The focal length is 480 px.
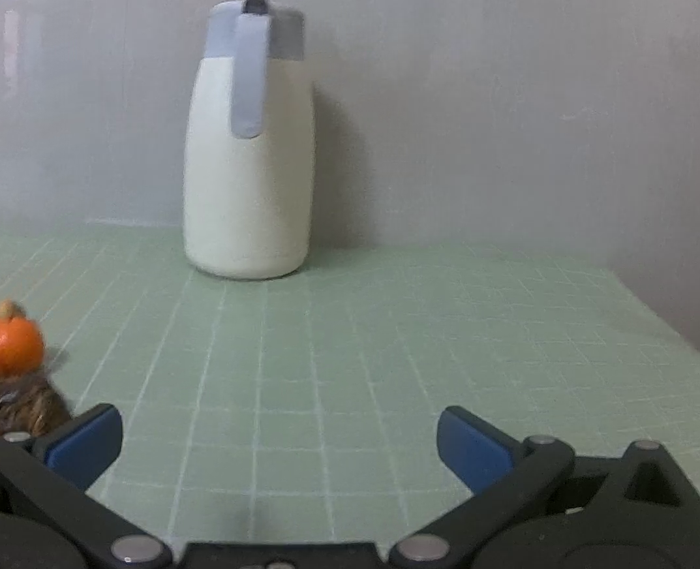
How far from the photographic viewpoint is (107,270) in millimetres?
458

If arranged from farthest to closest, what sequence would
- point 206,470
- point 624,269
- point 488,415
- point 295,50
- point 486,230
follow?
point 624,269 > point 486,230 > point 295,50 > point 488,415 > point 206,470

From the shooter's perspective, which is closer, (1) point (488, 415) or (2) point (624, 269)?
(1) point (488, 415)

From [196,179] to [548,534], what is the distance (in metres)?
0.45

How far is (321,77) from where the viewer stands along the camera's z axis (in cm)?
53.1

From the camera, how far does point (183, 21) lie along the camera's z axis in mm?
486

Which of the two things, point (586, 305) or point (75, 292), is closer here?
point (75, 292)

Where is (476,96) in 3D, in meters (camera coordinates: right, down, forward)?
(0.161, -0.230, 0.558)

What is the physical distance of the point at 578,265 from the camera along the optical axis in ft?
2.15

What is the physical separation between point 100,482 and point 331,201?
1.439 ft

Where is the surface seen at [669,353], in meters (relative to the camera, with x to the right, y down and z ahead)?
(0.341, 0.068, 0.429)

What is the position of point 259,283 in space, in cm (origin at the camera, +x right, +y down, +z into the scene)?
(-8.8, -0.1, 47.0)

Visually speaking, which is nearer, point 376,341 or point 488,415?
point 488,415

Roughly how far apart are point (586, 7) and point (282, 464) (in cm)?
65.4

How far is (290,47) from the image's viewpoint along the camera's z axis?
0.42m

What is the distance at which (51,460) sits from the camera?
0.271 ft

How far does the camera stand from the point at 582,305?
1.697ft

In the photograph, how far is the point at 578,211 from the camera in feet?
2.05

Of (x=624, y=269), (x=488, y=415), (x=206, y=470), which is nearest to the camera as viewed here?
(x=206, y=470)

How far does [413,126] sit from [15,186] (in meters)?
0.52

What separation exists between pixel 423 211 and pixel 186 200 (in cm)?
28.8

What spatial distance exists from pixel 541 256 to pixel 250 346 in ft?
1.49

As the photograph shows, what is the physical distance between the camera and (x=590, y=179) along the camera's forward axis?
61.1 cm
